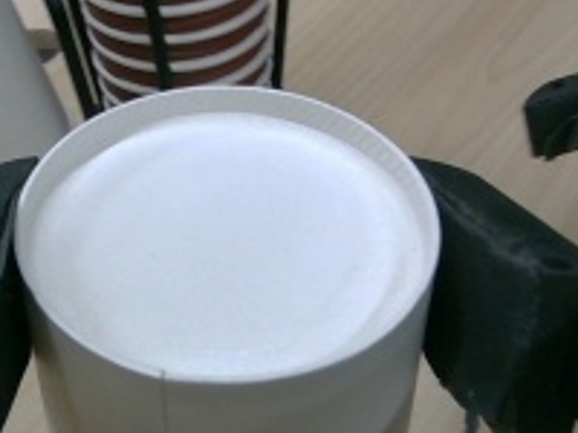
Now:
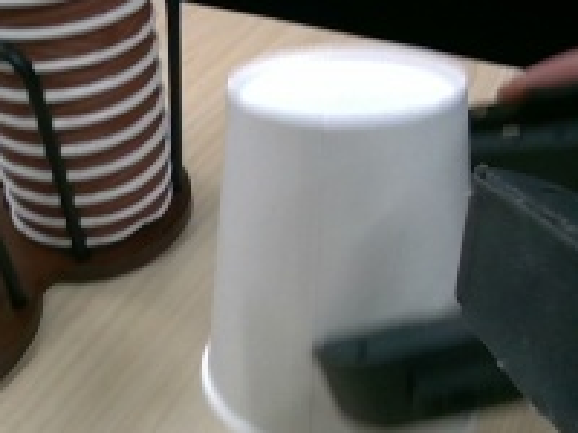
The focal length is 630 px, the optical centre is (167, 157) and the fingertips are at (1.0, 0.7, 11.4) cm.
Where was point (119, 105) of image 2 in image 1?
[228, 23]
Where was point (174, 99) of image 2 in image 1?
[280, 16]
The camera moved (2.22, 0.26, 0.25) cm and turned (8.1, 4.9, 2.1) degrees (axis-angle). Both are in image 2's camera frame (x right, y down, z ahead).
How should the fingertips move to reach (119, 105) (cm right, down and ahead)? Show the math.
Match in image 1: (228, 23)
Lens distortion: small
Without the rotation = (228, 23) rotated by (-8.1, -4.9, -2.1) degrees = (170, 113)
Disparity in x = 170 - 119 = 51 px
Pixels from centre = 170 - 167 = 3 px
Depth = (focal length × move right - pixels from centre × move ahead) / disparity = (630 × 2.22 - 3 × 0.25) / 51 = (1398.6 - 0.75) / 51 = 1397.85 / 51 = 27.4 cm
Right of the camera = (x - centre x) × depth / focal length = (119 - 167) × 27.4 / 630 = -2.1 cm
Down from the camera = (y - centre y) × depth / focal length = (105 - 157) × 27.4 / 630 = -2.3 cm
Offset = (right, down, depth) - fingertips = (-2.1, -2.3, 27.4) - (1.0, 0.7, 11.4) = (-3.1, -3.0, 16.0) cm
Between the fingers? no
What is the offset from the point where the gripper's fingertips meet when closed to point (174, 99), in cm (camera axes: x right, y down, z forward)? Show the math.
Match in image 1: (280, 16)
Lens distortion: small
Without the rotation = (280, 16) rotated by (-8.1, -4.9, -2.1) degrees = (220, 105)
Disparity in x = 220 - 174 = 46 px
Pixels from centre = 220 - 167 = 53 px
Depth = (focal length × move right - pixels from centre × move ahead) / disparity = (630 × 2.22 - 53 × 0.25) / 46 = (1398.6 - 13.25) / 46 = 1385.35 / 46 = 30.1 cm
Right of the camera = (x - centre x) × depth / focal length = (174 - 167) × 30.1 / 630 = 0.3 cm
Down from the camera = (y - centre y) × depth / focal length = (99 - 157) × 30.1 / 630 = -2.8 cm
Offset = (right, down, depth) - fingertips = (0.3, -2.8, 30.1) - (1.0, 0.7, 11.4) = (-0.7, -3.5, 18.7) cm
Between the fingers? no
